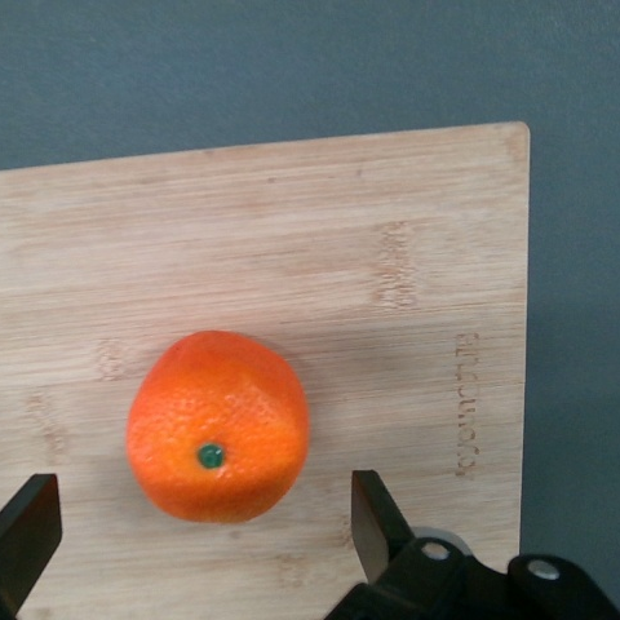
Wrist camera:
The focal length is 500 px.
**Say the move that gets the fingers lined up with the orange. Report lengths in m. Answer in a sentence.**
Aiming the tool tip at the orange without moving forward requires 0.003 meters right and 0.025 meters up.

